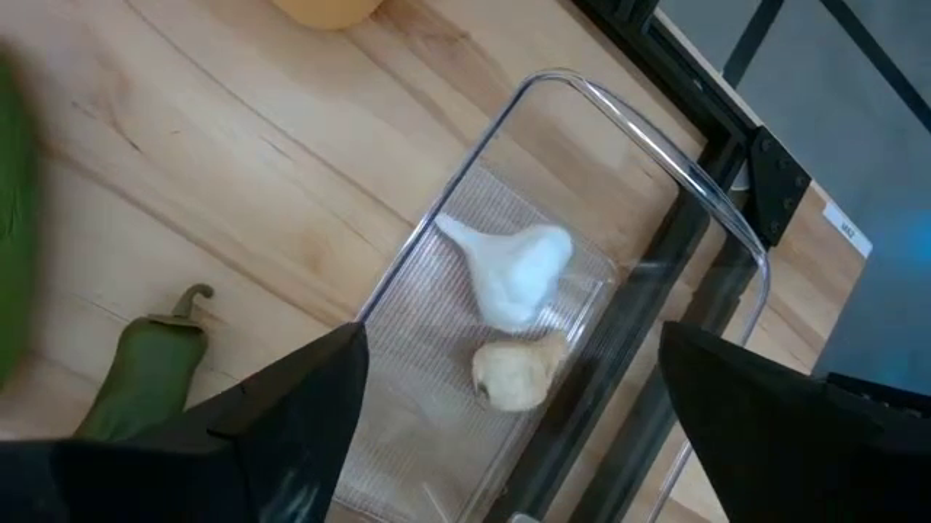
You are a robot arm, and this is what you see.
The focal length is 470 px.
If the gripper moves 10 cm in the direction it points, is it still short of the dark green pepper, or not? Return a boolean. False
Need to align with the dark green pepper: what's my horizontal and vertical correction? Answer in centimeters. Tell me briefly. About 14.9 cm left and 5.9 cm down.
